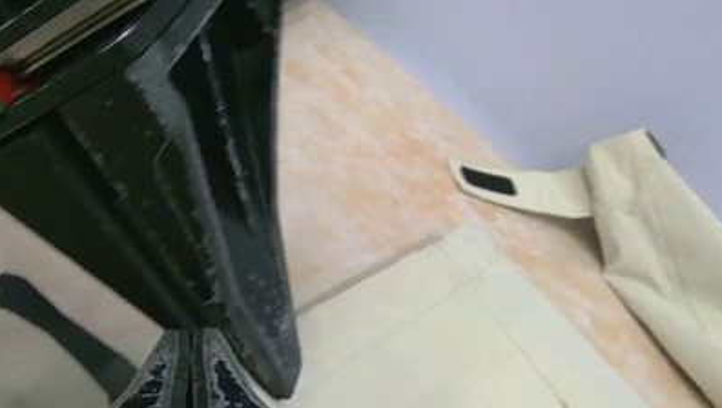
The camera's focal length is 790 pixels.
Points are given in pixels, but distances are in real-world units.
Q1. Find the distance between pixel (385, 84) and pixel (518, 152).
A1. 10.9 centimeters

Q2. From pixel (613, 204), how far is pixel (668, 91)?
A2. 8.4 centimeters

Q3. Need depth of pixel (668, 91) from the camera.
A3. 54.4 centimeters

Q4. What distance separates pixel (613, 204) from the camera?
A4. 52.0 centimeters

